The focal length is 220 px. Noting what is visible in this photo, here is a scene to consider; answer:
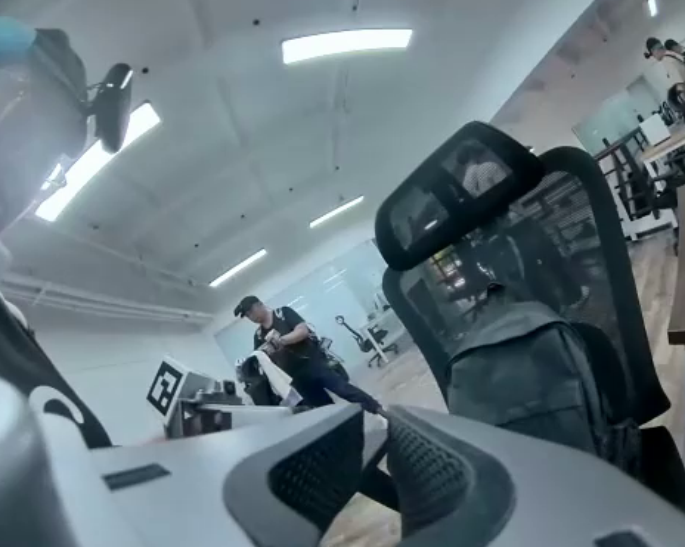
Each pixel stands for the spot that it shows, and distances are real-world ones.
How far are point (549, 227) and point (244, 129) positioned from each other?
138.18 inches

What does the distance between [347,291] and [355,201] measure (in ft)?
6.241

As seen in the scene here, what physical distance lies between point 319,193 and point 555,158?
500.2cm

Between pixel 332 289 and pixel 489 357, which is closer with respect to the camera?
pixel 489 357

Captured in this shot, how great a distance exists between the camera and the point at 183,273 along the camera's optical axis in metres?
4.571

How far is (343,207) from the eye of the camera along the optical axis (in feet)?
14.245

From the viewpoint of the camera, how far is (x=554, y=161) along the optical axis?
0.260 m

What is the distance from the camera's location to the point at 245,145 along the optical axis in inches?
117.89

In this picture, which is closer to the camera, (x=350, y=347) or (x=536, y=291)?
(x=536, y=291)

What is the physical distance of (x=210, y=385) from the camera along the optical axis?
9.79 inches

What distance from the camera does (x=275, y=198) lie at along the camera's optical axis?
440.4 centimetres

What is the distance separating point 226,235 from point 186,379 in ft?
16.101

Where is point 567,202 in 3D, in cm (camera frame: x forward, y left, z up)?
(25.5, -36.2, 13.3)

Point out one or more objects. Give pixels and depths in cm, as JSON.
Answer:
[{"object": "backpack", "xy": [544, 369], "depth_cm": 18.7}]

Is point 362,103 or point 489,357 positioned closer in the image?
point 489,357

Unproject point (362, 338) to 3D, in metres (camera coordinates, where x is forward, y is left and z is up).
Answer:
(4.343, -0.380, -1.300)

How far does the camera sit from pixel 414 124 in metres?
3.418

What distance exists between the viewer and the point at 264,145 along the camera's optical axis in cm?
317.3
